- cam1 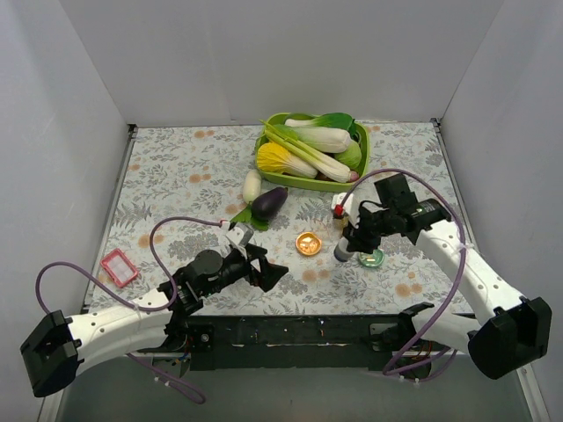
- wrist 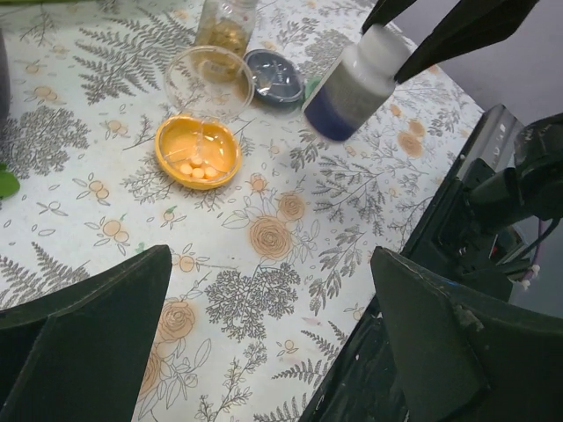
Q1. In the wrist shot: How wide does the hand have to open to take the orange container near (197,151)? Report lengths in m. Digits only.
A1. 0.073

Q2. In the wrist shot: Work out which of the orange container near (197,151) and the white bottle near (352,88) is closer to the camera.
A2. white bottle

